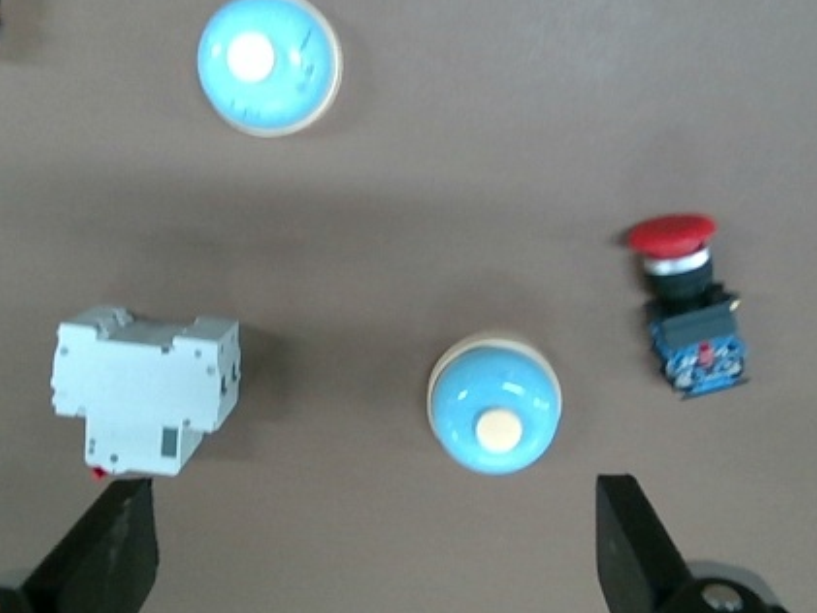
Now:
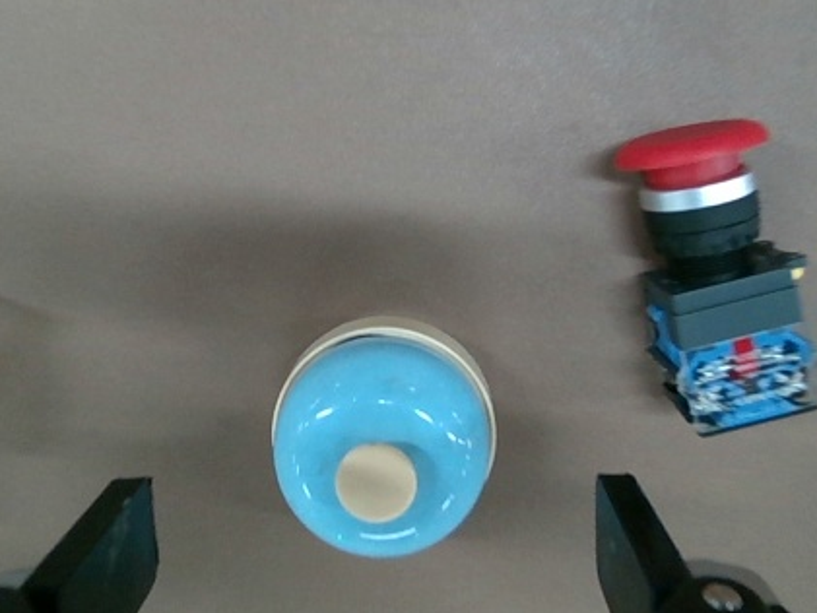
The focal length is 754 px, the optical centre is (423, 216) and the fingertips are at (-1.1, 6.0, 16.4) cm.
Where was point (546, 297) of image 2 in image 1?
[588, 318]
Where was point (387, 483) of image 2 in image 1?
[504, 430]
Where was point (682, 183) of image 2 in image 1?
[668, 256]
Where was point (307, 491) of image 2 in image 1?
[455, 436]
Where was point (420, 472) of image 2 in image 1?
[521, 424]
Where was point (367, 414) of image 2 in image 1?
[490, 393]
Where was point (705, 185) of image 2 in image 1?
[681, 257]
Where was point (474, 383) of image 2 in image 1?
[548, 373]
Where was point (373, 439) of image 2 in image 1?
[494, 407]
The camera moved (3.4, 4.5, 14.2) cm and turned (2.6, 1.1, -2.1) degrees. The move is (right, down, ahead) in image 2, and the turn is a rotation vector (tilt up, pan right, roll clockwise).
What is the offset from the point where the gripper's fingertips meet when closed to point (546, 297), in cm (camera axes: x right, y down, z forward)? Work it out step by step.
Same point in image 1: (588, 318)
Lens distortion: small
With the camera's turn undone = (588, 318) rotated by (-2.6, -1.1, 2.1) degrees = (570, 358)
Parallax in y = 358 - 297 = 61 px
Pixels from centre = 358 - 216 = 142 px
Depth = (focal length · move down - pixels from centre · move ahead) / parallax = (754 · 4.5 - 142 · 14.2) / 61 = (3393 - 2016.4) / 61 = 1376.6 / 61 = 22.6 cm
Right of the camera = (x - centre x) · depth / focal length = (546 - 423) · 22.6 / 754 = 3.7 cm
Down from the camera = (y - centre y) · depth / focal length = (297 - 216) · 22.6 / 754 = 2.4 cm
From the fingertips = (right, down, depth) - fingertips = (3.7, 2.4, 22.6) - (-1.1, 6.0, 16.4) = (4.8, -3.6, 6.2) cm
If I closed now, would that point be between the fingertips? no
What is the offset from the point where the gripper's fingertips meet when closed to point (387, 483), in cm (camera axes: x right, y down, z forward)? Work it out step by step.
Same point in image 1: (504, 430)
Lens distortion: small
With the camera's turn undone = (504, 430) rotated by (-2.6, -1.1, 2.1) degrees = (482, 470)
Parallax in x = 482 - 387 = 95 px
Pixels from centre = 482 - 423 = 59 px
Depth = (focal length · move right - pixels from centre · move ahead) / parallax = (754 · 3.4 - 59 · 14.2) / 95 = (2563.6 - 837.8) / 95 = 1725.8 / 95 = 18.2 cm
Right of the camera = (x - centre x) · depth / focal length = (387 - 423) · 18.2 / 754 = -0.9 cm
Down from the camera = (y - centre y) · depth / focal length = (483 - 216) · 18.2 / 754 = 6.4 cm
From the fingertips = (right, down, depth) - fingertips = (-0.9, 6.4, 18.2) - (-1.1, 6.0, 16.4) = (0.2, 0.4, 1.8) cm
If I closed now, would that point be between the fingertips? no
